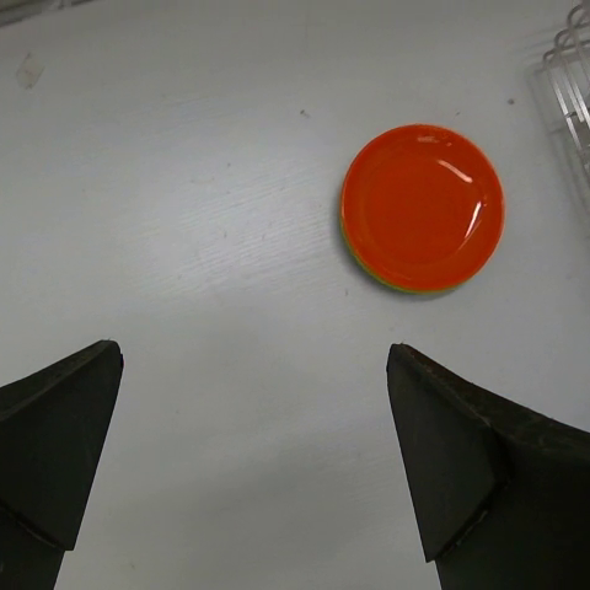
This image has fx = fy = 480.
How far are the pincers' tips from the orange plate near [420, 199]?
=> 35.2 centimeters
